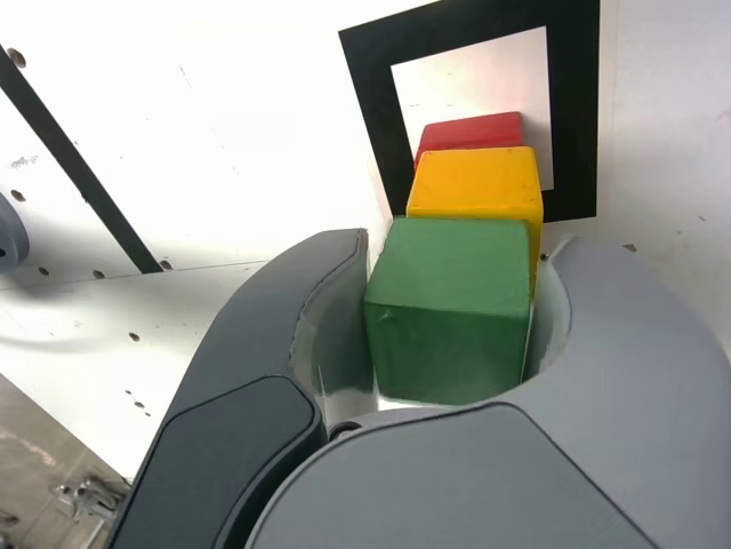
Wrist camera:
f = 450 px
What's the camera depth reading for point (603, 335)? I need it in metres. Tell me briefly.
0.070 m.
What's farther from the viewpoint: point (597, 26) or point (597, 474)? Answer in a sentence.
The more distant is point (597, 26).
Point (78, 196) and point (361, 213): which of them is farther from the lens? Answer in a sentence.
I'd go with point (78, 196).
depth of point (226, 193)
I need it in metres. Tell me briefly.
0.251 m.
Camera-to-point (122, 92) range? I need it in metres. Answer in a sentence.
I'd say 0.224 m.
